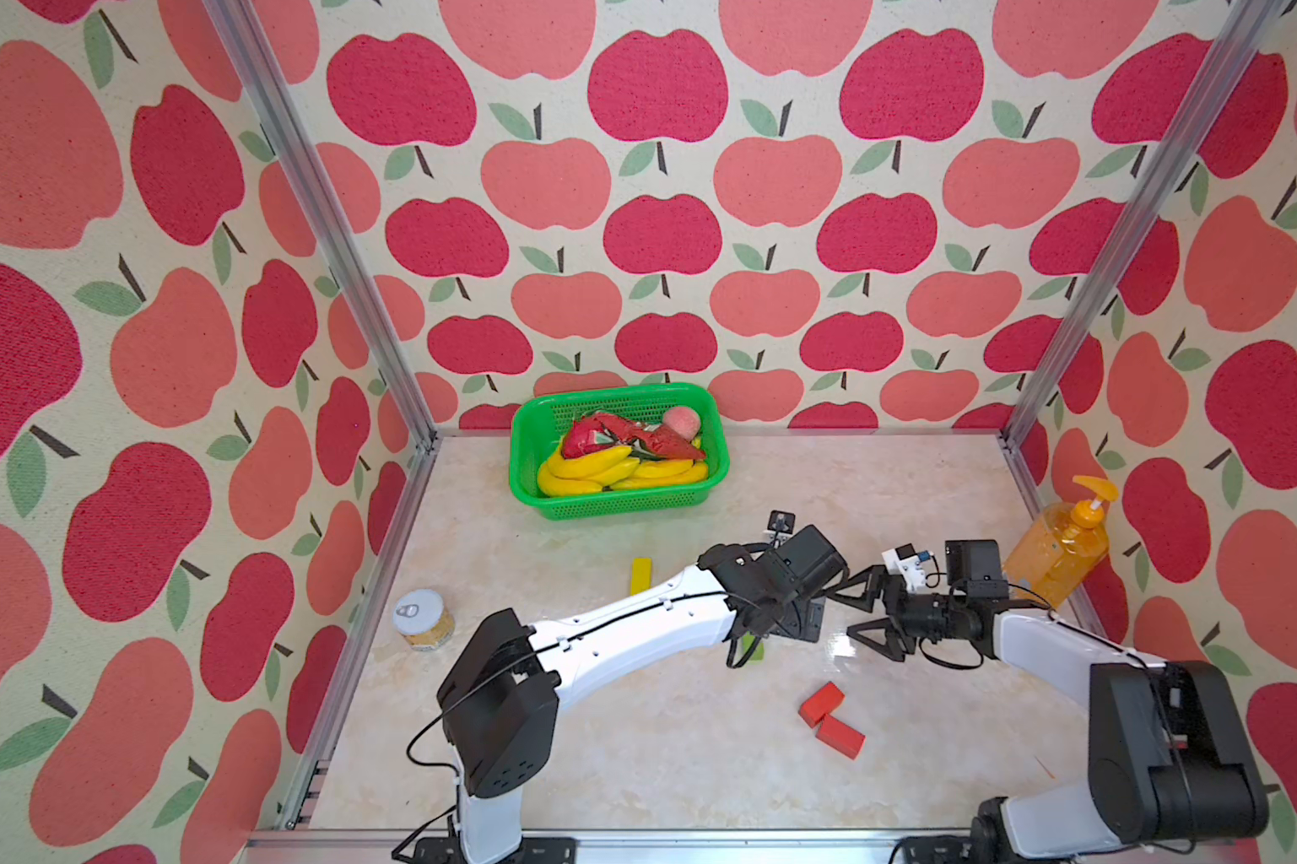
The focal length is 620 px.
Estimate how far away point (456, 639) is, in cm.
96.0
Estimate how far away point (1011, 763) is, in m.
0.849
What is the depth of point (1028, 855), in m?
0.625
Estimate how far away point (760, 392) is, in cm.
120.8
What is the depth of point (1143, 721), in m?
0.459
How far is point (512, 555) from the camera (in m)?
1.056
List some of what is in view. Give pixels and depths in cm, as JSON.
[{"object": "pink peach", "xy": [685, 419], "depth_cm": 115.6}, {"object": "red snack bag", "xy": [603, 432], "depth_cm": 110.0}, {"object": "small tin can", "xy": [421, 616], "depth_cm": 91.8}, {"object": "yellow banana bunch", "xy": [600, 471], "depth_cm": 106.4}, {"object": "green plastic basket", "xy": [542, 418], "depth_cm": 115.3}]
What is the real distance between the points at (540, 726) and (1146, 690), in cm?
45.5
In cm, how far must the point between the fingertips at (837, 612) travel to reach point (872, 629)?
6.2
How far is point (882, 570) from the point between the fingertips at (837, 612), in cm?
10.5
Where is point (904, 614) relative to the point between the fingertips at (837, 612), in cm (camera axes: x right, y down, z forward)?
6.8, -1.3, -8.0
